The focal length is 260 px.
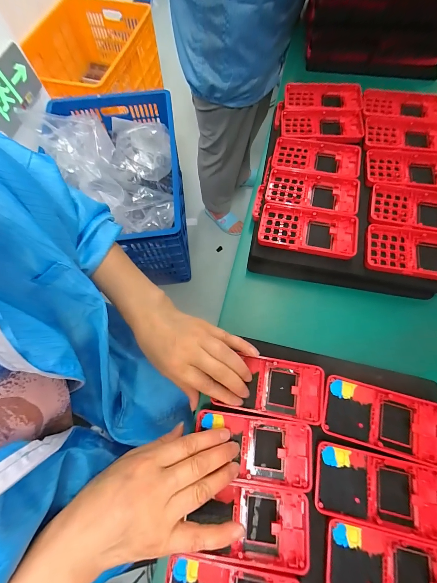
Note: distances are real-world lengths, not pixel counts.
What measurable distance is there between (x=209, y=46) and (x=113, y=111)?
73.1cm

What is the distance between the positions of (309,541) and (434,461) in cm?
14.7

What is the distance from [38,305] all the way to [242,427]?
0.242 meters

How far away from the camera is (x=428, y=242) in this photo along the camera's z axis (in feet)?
1.092

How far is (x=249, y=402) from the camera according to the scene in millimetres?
291

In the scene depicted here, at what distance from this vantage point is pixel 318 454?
27.0 centimetres

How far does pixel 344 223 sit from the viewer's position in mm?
346

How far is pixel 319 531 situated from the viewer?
0.249m

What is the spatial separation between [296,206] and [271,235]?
0.058 meters

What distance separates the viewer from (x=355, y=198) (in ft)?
1.198

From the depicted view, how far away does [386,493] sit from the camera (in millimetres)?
264

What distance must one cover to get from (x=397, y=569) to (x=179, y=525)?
8.36 inches

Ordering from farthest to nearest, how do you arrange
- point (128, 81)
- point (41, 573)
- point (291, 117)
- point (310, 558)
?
point (128, 81) > point (291, 117) > point (310, 558) > point (41, 573)

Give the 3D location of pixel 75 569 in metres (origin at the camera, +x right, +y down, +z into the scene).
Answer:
(-0.115, 0.224, 0.210)

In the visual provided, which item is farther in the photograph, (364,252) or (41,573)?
(364,252)

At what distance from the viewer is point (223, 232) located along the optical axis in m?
1.259

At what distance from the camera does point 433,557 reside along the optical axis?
239mm

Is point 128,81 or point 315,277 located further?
point 128,81

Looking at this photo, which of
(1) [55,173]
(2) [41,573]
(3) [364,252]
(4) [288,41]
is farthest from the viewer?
(4) [288,41]

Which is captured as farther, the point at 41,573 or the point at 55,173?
the point at 55,173

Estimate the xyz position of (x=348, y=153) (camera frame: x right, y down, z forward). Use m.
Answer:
(0.194, -0.205, 0.388)

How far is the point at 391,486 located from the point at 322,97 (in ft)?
1.862

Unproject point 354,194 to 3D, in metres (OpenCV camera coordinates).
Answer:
(0.192, -0.136, 0.365)
